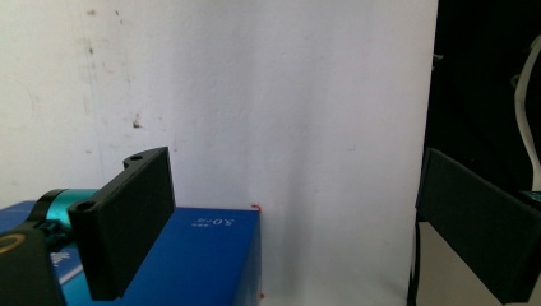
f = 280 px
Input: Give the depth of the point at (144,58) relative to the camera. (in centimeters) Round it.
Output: 24 cm.
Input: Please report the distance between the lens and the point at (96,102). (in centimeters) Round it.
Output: 26 cm.
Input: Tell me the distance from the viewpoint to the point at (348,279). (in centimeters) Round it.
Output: 27 cm.
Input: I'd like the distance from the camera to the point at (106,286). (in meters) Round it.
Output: 0.07 m.
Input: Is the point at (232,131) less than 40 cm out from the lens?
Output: Yep.
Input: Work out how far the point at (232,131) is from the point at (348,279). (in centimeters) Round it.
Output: 18 cm.
